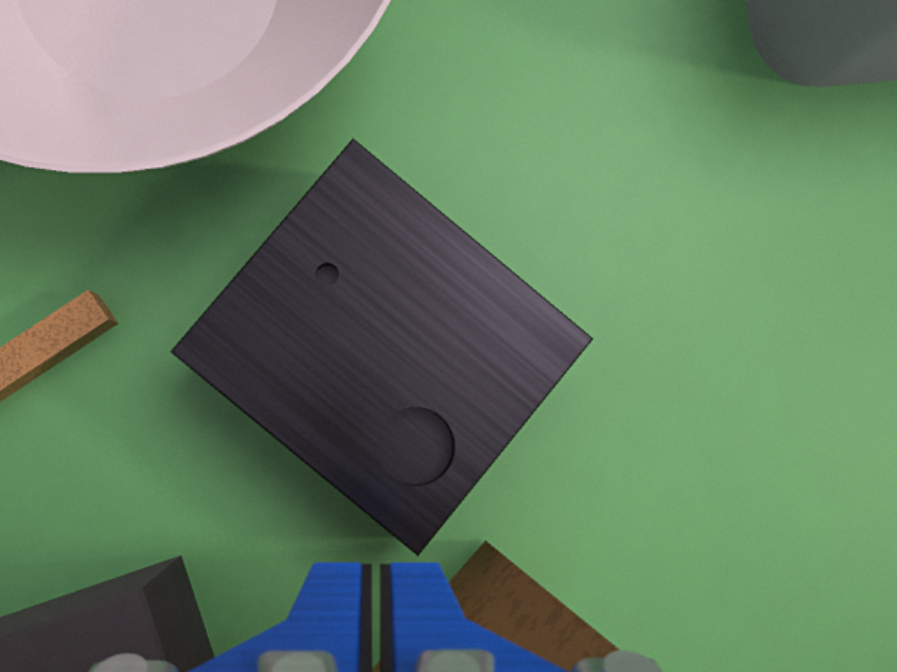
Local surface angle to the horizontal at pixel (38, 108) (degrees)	48 degrees
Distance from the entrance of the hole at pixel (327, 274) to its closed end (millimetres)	3 mm
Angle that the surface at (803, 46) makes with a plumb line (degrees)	0 degrees
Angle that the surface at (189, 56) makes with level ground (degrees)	0 degrees
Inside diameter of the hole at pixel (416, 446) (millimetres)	17 mm
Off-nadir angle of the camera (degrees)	10 degrees
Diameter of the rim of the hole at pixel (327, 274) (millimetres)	5 mm
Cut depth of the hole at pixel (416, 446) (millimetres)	4 mm
